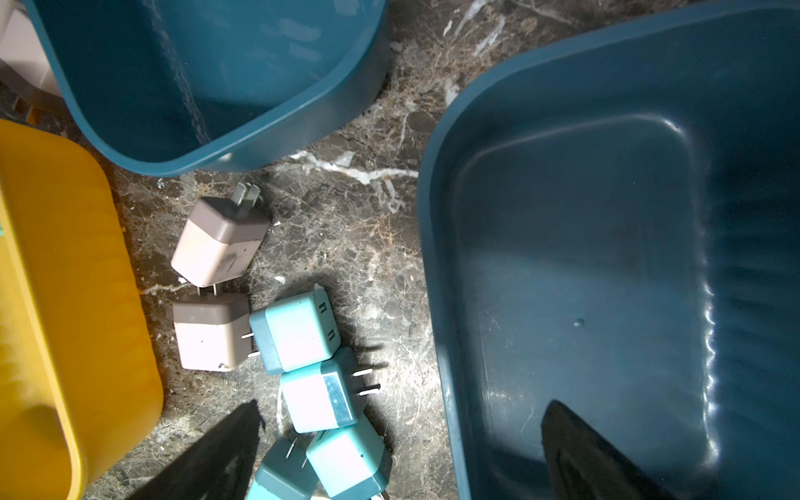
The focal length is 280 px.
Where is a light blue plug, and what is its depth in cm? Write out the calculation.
Pixel: (348, 455)
Endpoints: (319, 477), (384, 446)
Span in pixels = sqrt((384 - 319)**2 + (477 - 446)**2) = 72 px
Real span ~ 4.5 cm
Distance from the camera = focal length * real span / span in pixels = 280 * 4.5 / 72 = 17.5 cm
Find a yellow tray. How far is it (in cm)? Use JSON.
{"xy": [81, 396], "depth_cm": 16.4}
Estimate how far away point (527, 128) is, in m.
0.159
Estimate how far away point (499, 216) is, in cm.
17.1
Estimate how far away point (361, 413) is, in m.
0.184
